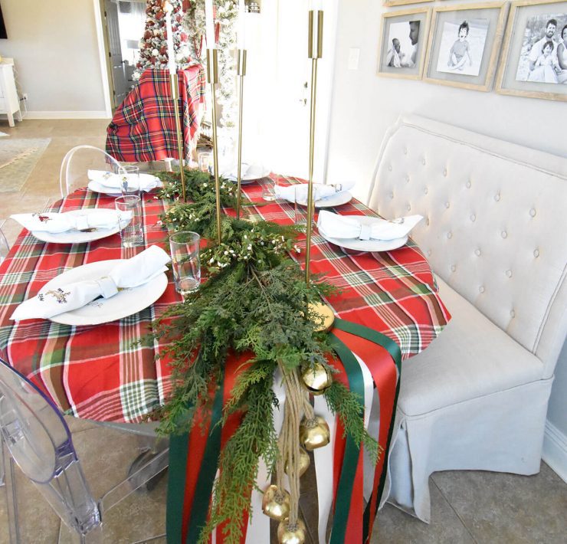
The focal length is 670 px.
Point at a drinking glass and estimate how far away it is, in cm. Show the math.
Location: (185, 261)
Edge pixels: (184, 231), (188, 293)
Apparent size = sqrt((188 - 184)**2 + (293 - 231)**2) = 62 px
Actual size ~ 14.1 cm
Distance = focal length * actual size / apparent size = 670 * 14.1 / 62 = 152.4 cm
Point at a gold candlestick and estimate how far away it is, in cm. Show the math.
Location: (314, 58)
Edge pixels: (312, 10), (319, 329)
Apparent size = sqrt((319 - 312)**2 + (329 - 10)**2) = 319 px
Actual size ~ 58.6 cm
Distance = focal length * actual size / apparent size = 670 * 58.6 / 319 = 123.1 cm
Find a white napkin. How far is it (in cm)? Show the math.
Location: (94, 288)
Edge pixels: (11, 319), (169, 257)
Apparent size = sqrt((169 - 11)**2 + (319 - 257)**2) = 170 px
Actual size ~ 36.3 cm
Distance = focal length * actual size / apparent size = 670 * 36.3 / 170 = 143.1 cm
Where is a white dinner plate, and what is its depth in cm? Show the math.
Location: (106, 305)
Edge pixels: (42, 288), (165, 290)
Apparent size = sqrt((165 - 42)**2 + (290 - 288)**2) = 123 px
Actual size ~ 26.5 cm
Distance = focal length * actual size / apparent size = 670 * 26.5 / 123 = 144.3 cm
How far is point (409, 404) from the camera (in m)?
1.685
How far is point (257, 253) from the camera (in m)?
1.546
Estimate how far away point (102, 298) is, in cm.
145.2
